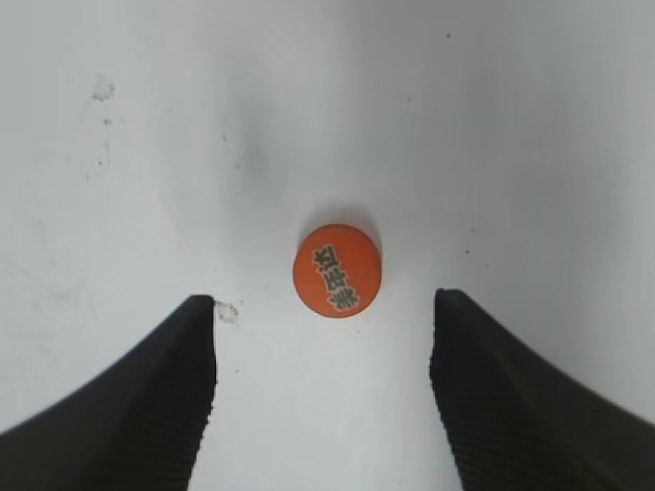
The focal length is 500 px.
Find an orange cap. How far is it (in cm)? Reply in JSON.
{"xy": [338, 268], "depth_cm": 15.3}
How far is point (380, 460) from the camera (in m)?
0.18
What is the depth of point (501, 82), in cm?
14.8
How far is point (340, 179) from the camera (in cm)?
15.9
